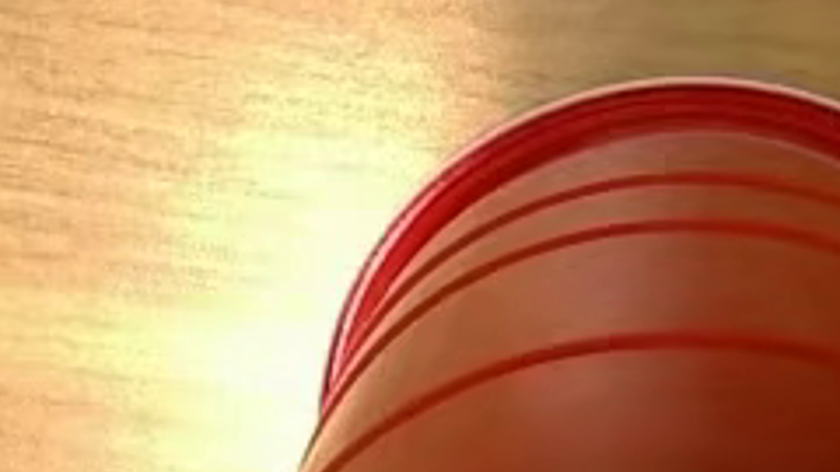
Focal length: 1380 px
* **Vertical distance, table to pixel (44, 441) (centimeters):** 0.0
